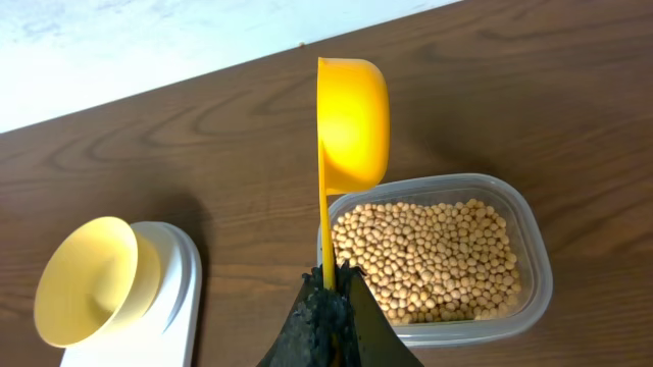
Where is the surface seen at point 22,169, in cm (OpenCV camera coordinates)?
(-51.8, -2.1, 56.6)

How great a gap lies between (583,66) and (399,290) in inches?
12.60

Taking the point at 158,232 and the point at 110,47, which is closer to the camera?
the point at 158,232

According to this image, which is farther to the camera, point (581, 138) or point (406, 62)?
point (406, 62)

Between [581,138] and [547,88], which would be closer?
[581,138]

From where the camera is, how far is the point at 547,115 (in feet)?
1.11

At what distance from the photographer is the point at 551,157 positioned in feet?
1.04

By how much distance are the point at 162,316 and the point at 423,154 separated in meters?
0.31

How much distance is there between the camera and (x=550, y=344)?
0.25 meters

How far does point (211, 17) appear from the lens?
452mm

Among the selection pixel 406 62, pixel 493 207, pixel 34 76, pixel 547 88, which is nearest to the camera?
pixel 493 207

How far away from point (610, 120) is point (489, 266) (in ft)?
0.67

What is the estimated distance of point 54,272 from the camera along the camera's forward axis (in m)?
0.33

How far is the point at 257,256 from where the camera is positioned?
360mm

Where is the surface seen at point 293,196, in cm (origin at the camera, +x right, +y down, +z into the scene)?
(-3.4, 1.7, 38.2)

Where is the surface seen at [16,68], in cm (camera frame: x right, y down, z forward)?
(-47.4, -17.5, 50.9)

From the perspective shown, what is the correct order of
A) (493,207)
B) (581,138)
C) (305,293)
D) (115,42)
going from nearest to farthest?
1. (305,293)
2. (493,207)
3. (581,138)
4. (115,42)

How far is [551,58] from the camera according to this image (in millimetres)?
368

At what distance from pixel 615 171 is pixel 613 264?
8.7 centimetres

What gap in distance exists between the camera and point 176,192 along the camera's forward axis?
1.439 feet

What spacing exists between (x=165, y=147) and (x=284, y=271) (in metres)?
0.28

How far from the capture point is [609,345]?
0.24 meters

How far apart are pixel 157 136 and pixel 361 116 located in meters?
0.46
